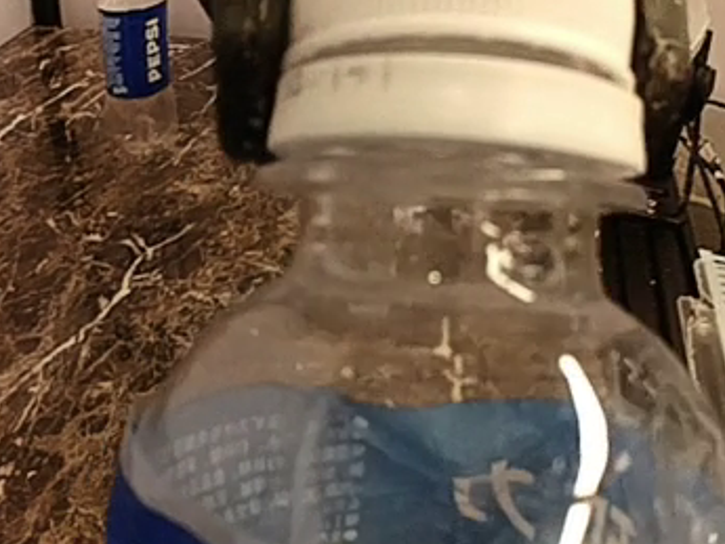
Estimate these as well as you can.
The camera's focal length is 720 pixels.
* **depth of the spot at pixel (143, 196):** 22.2in
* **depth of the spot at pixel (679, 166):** 25.2in
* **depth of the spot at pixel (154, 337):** 17.5in
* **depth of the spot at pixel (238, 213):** 21.8in
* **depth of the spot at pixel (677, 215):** 23.1in
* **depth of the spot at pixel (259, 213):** 21.8in
